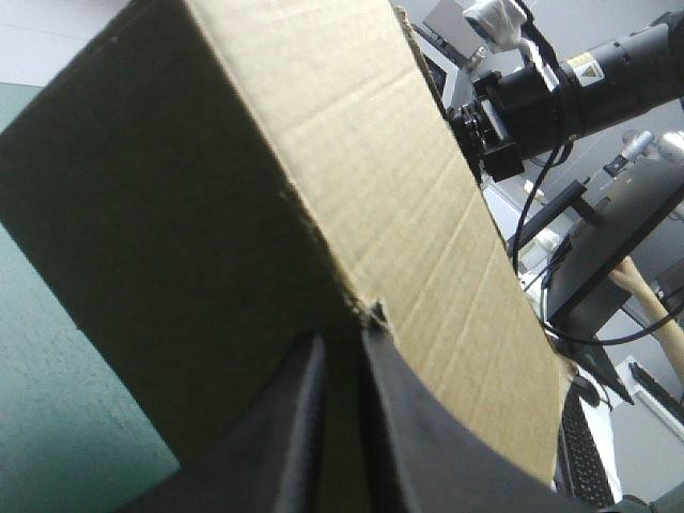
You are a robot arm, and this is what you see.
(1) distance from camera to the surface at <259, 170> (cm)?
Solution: It's about 11 centimeters away.
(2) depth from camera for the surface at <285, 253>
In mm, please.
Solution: It's about 114 millimeters away.
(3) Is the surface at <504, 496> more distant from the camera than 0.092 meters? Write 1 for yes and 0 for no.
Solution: 0
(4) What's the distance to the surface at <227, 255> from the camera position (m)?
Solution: Depth: 0.12 meters.
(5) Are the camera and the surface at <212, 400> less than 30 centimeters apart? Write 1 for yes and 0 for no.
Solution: 1
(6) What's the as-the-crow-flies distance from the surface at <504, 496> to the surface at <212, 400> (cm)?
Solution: About 9 centimeters.
